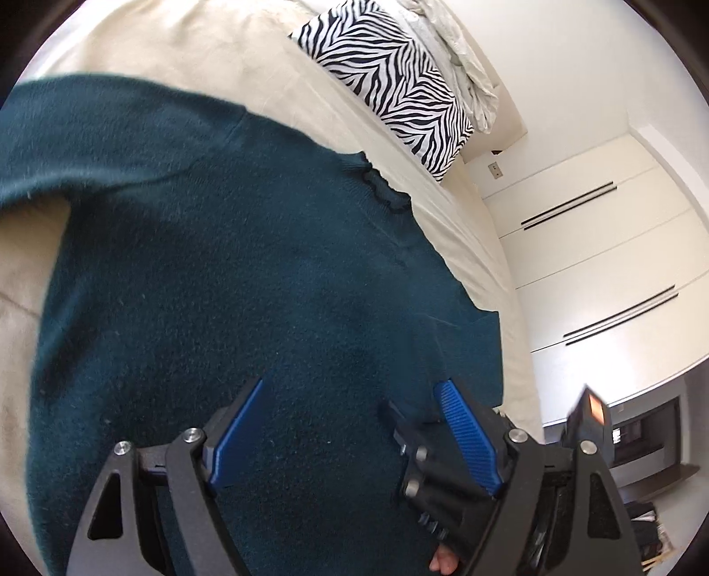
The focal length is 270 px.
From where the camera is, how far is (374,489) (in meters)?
0.152

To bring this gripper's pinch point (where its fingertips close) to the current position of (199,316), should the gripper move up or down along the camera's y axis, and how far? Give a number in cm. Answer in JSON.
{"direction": "up", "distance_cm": 3.0}

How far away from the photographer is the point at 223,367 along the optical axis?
115 mm

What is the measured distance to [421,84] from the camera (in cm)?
49.7

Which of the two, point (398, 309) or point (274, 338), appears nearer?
point (274, 338)

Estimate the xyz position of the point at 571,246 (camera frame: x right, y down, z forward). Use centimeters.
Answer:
(151.5, -41.0, 141.8)

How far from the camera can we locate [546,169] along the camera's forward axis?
1671mm

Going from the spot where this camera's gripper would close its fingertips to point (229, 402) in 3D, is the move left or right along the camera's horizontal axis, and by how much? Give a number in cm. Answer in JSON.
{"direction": "left", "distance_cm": 5.8}

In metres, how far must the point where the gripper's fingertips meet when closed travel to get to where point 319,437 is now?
0.046

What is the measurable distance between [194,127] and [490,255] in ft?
2.743

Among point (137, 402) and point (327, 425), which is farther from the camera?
point (327, 425)

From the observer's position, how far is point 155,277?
99 mm

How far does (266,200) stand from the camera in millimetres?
170

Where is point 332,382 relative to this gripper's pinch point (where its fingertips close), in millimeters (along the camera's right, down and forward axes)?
(-13, 13, 32)

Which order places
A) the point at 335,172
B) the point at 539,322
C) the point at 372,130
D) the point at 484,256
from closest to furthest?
the point at 335,172 → the point at 372,130 → the point at 484,256 → the point at 539,322

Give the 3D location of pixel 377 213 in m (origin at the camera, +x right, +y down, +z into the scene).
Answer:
(0.026, -0.100, 0.286)

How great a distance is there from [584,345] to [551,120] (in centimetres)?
163.6

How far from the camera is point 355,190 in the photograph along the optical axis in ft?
0.865

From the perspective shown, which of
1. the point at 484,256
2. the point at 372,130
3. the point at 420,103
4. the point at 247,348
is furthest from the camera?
the point at 484,256

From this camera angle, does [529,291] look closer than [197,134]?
No

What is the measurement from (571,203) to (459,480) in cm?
224.0

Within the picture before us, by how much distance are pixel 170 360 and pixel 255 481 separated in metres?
0.069

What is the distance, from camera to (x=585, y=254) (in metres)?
1.324

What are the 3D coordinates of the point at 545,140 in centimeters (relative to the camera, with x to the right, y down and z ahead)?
(150.2, -128.8, 144.1)

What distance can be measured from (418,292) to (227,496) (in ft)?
0.839

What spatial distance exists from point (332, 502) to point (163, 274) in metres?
0.151

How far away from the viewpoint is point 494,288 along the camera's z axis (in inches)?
25.64
